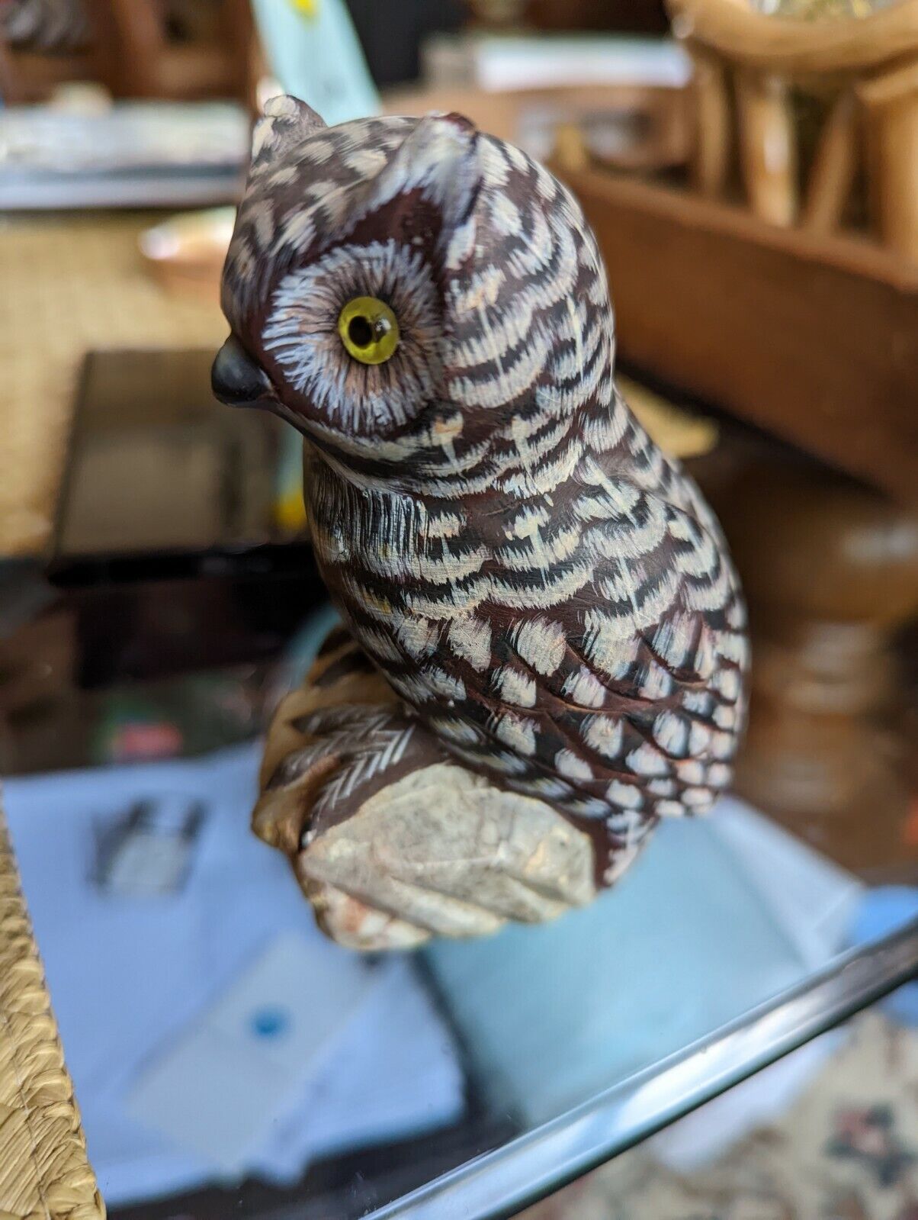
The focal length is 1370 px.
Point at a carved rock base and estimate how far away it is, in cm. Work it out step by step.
Position in the image: (406, 821)
Edges: (271, 737), (560, 912)
Size in the image = √((560 − 271)² + (912 − 737)²) = 338 px
Actual size ≈ 3.8 cm
Distance = focal length × actual size / size in the image = 1370 × 3.8 / 338 = 15.4 cm
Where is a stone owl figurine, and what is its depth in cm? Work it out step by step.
Position in the image: (482, 464)
Edges: (287, 98), (653, 824)
Size in the image = √((653 − 287)² + (824 − 98)²) = 813 px
Actual size ≈ 7.6 cm
Distance = focal length × actual size / size in the image = 1370 × 7.6 / 813 = 12.8 cm
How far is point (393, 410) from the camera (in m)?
0.118
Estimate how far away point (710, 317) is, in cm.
19.8
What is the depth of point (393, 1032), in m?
0.174
